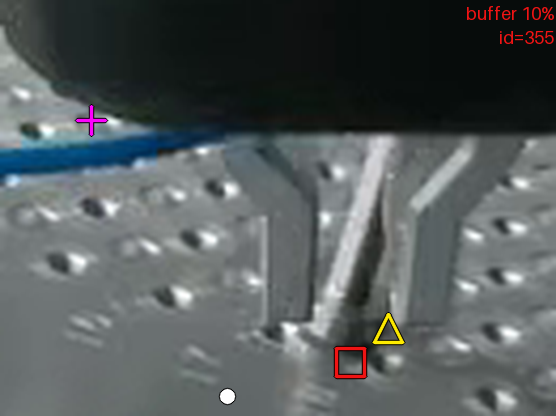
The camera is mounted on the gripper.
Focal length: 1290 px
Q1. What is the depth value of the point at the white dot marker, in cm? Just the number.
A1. 21.6

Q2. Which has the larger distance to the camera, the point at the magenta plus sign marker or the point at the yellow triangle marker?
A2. point at the magenta plus sign marker

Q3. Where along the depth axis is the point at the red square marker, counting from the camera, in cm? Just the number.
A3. 23.0

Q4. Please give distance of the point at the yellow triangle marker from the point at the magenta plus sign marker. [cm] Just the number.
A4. 8.3

